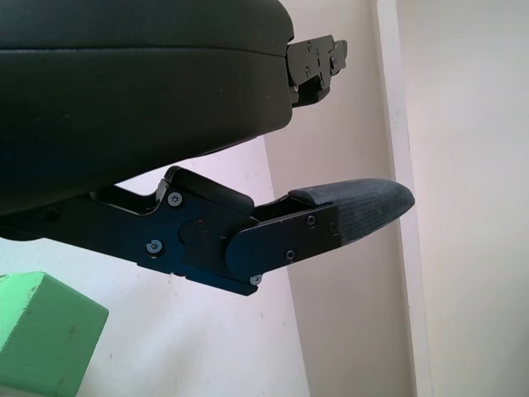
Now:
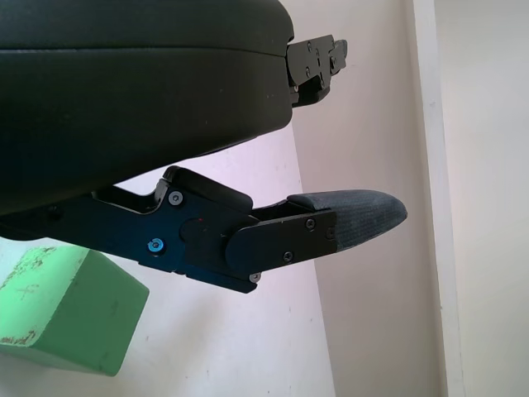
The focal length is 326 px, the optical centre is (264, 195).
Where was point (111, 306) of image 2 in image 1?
[68, 331]
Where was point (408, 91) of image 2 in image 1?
[374, 100]
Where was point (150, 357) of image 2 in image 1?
[116, 374]
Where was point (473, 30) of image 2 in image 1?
[432, 43]
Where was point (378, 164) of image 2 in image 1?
[347, 170]
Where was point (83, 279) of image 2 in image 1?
[36, 307]
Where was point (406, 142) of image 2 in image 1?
[373, 149]
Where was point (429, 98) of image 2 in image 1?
[392, 107]
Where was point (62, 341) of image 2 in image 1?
[12, 372]
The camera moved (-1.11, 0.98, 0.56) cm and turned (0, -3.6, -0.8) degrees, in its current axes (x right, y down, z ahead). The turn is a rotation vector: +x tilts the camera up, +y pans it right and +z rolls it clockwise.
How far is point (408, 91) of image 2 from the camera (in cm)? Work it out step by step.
Match in image 1: (374, 100)
Lens distortion: small
Corrected for the turn = (374, 100) rotated by (0, 3.6, 0.8) degrees = (399, 99)
Disparity in x = 399 - 408 = -9 px, too small to triangulate
Estimated depth ≈ 41.5 cm
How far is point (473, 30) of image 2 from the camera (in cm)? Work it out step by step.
Match in image 1: (432, 43)
Lens distortion: small
Corrected for the turn = (432, 43) rotated by (0, 3.6, 0.8) degrees = (461, 40)
Disparity in x = 461 - 473 = -12 px
Pixels from centre = 461 - 264 = 197 px
Depth = (focal length * move right - pixels from centre * move ahead) / disparity = (326 * (-1.11) - 197 * 0.56) / (-12) = (-361.86 - 110.32) / (-12) = -472.18 / (-12) = 39.3 cm
